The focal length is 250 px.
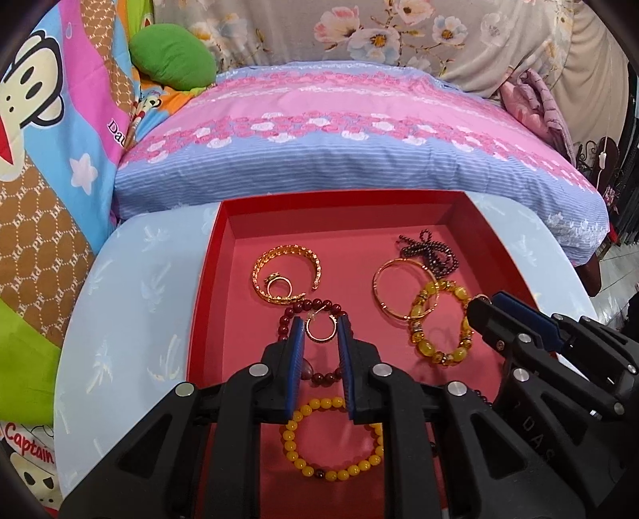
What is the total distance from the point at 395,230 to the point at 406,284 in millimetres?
64

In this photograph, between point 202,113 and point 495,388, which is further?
point 202,113

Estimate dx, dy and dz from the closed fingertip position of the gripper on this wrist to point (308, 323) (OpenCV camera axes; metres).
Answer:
(-0.008, 0.014, 0.049)

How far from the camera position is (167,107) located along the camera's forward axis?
1.397ft

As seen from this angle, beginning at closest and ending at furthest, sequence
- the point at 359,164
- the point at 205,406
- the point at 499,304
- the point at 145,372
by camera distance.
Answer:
the point at 205,406 → the point at 499,304 → the point at 145,372 → the point at 359,164

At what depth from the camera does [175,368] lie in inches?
6.07

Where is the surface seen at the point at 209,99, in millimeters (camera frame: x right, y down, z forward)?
(-287, -415, 492)

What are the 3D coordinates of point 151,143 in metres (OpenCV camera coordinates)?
(-0.306, -0.210, 0.334)

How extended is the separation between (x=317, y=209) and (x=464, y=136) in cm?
38.0

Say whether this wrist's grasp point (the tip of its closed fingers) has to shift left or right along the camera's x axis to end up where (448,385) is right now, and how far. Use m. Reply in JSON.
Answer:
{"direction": "right", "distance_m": 0.042}

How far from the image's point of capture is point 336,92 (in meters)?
0.497

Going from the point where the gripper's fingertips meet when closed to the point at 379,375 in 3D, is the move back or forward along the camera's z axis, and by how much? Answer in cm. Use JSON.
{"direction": "back", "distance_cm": 5.8}

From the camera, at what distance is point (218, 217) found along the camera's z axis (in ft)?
0.608

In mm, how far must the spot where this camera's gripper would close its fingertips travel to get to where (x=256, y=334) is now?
69

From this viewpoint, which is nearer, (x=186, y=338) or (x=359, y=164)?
(x=186, y=338)

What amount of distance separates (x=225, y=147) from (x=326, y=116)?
0.605 feet

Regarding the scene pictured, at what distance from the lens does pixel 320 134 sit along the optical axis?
320 millimetres

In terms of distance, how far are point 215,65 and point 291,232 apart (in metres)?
0.817

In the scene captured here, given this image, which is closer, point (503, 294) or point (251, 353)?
point (503, 294)

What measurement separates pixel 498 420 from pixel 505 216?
1.063ft

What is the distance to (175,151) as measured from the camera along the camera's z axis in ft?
0.984

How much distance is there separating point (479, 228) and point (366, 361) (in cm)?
18.9

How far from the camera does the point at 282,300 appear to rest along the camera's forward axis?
0.189 meters

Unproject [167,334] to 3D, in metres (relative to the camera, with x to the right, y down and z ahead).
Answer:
(-0.128, 0.064, 0.171)

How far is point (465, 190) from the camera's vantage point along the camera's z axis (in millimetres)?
331

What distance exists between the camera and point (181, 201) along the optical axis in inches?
12.23

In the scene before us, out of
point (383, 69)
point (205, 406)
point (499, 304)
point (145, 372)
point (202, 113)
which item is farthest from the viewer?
point (383, 69)
